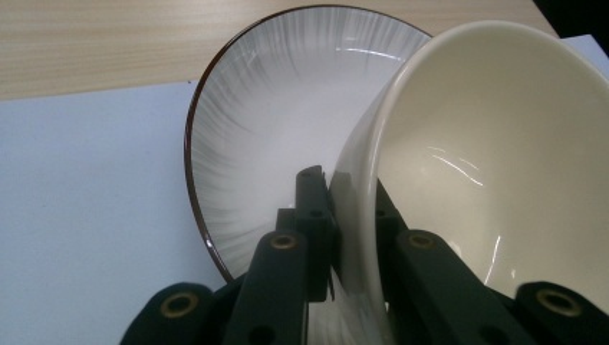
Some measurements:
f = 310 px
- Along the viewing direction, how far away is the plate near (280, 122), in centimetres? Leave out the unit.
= 16
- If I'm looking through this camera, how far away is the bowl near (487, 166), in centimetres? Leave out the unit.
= 12
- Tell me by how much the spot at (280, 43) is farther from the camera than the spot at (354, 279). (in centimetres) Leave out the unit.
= 9
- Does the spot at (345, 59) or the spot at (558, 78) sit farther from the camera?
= spot at (345, 59)
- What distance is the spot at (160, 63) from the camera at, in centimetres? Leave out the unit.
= 18
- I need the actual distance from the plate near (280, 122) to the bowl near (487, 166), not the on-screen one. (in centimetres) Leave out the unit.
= 9
